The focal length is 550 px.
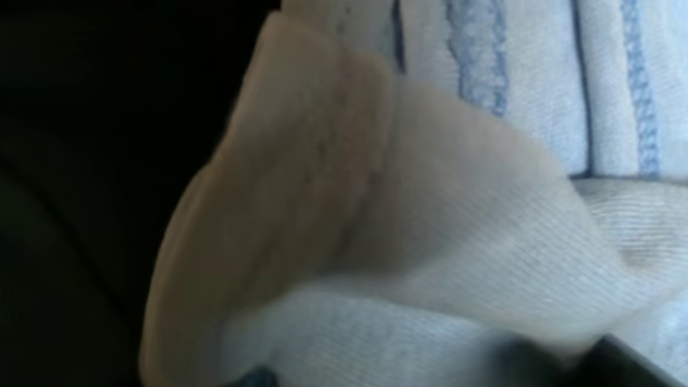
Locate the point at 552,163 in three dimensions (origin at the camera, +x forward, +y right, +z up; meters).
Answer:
(0.080, 0.031, 0.004)

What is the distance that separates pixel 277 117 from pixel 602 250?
5.1 centimetres

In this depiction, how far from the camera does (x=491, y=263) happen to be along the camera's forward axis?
0.076 metres

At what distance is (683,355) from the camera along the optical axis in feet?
0.300

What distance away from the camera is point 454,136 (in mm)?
76

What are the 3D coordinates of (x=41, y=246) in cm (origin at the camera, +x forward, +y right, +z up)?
(10.1, -5.2, -0.9)

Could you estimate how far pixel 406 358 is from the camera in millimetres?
85

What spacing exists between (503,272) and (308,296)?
1.11 inches

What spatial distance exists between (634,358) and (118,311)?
3.40 inches

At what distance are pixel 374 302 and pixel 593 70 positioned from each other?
0.050 meters

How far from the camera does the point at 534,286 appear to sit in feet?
0.252

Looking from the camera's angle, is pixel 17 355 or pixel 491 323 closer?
pixel 491 323

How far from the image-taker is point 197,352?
0.284 ft

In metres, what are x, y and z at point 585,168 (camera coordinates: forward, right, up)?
(0.086, 0.040, 0.004)

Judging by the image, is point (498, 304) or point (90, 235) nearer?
point (498, 304)

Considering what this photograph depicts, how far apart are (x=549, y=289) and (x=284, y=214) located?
0.128 feet

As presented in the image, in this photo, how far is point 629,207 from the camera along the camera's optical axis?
0.084m

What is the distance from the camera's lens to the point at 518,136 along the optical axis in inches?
3.11

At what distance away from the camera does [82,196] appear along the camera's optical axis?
0.324ft
